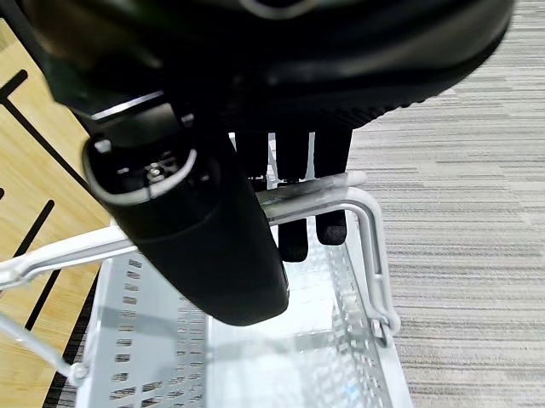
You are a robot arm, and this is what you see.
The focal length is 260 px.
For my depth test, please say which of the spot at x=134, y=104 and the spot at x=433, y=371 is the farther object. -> the spot at x=433, y=371
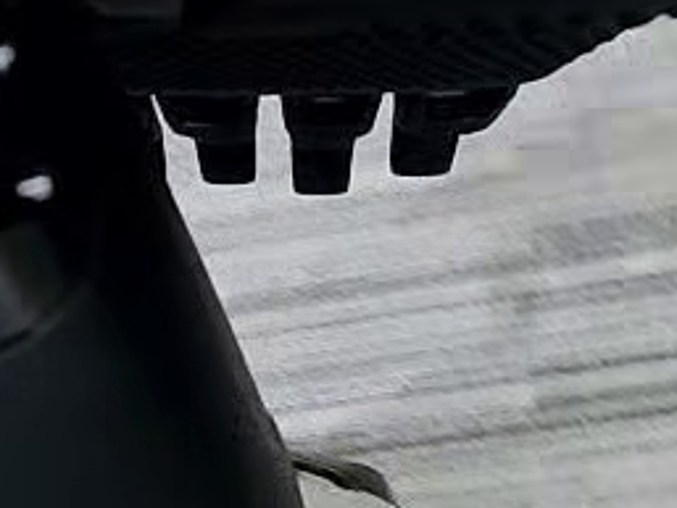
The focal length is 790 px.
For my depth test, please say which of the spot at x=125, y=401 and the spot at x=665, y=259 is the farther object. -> the spot at x=665, y=259
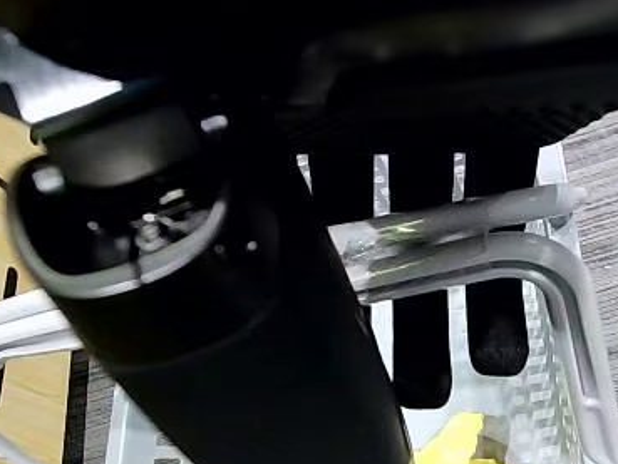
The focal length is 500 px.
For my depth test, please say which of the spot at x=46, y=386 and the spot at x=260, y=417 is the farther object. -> the spot at x=46, y=386
